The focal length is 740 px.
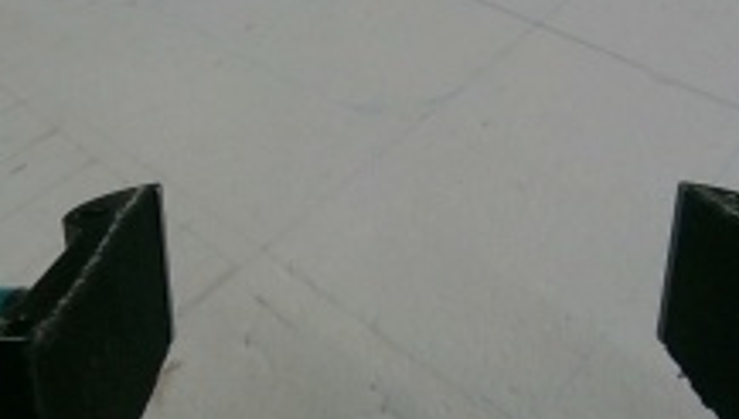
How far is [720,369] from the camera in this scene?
9.2 centimetres

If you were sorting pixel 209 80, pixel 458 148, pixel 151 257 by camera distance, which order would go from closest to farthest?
pixel 151 257
pixel 458 148
pixel 209 80

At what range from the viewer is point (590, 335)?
0.519 feet

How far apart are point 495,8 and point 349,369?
0.471 feet

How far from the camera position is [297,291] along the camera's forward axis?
16.8 cm

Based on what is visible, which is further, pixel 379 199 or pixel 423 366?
pixel 379 199

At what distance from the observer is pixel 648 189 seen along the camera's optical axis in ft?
0.617

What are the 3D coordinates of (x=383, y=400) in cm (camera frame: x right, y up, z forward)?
(0.3, -3.8, 14.9)

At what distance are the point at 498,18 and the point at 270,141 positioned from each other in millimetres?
91

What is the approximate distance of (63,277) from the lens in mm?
75

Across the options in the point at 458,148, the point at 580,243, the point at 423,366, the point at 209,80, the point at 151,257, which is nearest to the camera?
the point at 151,257

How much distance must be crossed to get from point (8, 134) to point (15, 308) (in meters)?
0.155

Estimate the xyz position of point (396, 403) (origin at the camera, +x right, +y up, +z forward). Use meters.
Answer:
(0.005, -0.039, 0.148)

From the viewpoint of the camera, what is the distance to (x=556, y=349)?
6.15 inches

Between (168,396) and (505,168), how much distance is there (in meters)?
0.101

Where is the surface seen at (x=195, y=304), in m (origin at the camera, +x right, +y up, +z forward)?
(-0.039, -0.021, 0.165)

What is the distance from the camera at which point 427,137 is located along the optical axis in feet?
0.665

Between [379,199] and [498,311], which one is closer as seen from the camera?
[498,311]

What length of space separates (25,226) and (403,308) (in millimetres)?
97

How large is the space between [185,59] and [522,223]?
0.118 metres

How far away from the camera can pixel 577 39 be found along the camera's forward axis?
0.765ft

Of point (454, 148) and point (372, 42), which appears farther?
point (372, 42)

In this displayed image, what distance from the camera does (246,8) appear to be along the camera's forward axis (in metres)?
0.249
